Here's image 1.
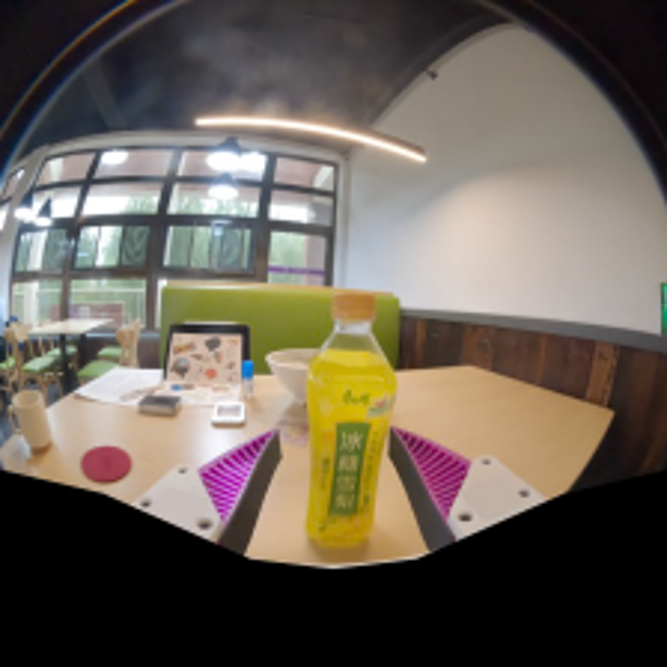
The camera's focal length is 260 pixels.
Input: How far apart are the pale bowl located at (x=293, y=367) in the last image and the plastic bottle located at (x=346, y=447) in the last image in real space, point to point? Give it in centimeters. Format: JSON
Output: {"answer_cm": 34.6}
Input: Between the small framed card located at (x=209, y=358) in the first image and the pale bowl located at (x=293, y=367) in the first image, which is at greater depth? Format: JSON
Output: {"answer": "small framed card"}
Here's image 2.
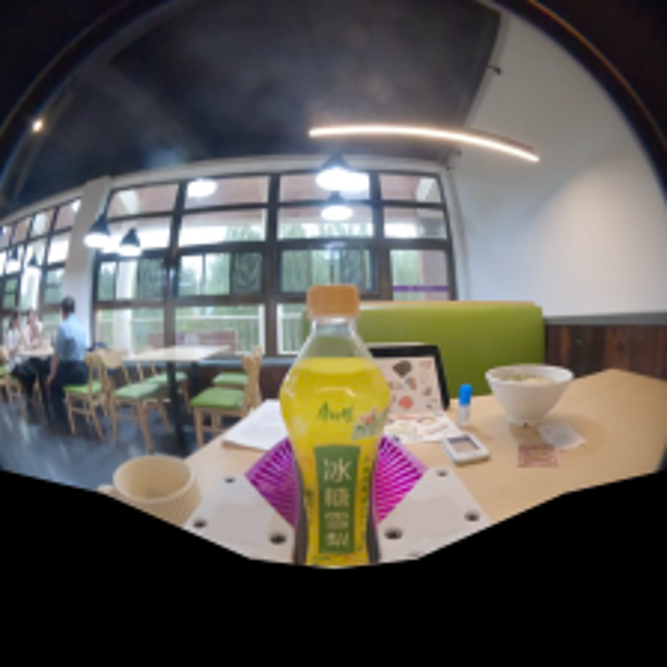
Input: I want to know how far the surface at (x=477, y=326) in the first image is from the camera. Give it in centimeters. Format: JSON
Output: {"answer_cm": 98.8}
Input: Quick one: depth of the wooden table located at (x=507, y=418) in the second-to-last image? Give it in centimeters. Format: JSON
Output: {"answer_cm": 45.5}
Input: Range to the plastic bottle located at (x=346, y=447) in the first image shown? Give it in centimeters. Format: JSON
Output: {"answer_cm": 16.1}
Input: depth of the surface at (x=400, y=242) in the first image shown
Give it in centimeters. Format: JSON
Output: {"answer_cm": 202.0}
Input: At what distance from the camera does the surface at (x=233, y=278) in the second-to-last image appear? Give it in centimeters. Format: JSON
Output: {"answer_cm": 298.2}
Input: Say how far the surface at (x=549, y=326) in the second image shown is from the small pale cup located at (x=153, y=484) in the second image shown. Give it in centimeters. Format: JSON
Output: {"answer_cm": 169.1}
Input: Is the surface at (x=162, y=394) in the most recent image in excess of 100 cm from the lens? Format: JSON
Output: {"answer": true}
